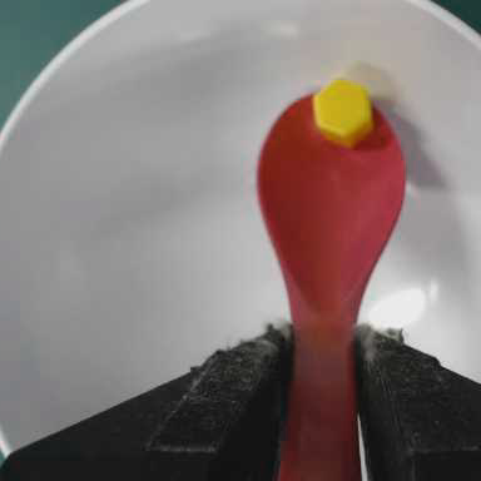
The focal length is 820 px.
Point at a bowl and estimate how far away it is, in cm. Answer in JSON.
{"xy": [117, 226], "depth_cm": 22.5}
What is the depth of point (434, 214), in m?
0.223
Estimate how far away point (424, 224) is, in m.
0.224
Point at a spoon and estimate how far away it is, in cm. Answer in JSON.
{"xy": [331, 213], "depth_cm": 18.5}
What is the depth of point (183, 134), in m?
0.224
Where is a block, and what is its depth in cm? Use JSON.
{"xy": [343, 113], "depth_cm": 19.7}
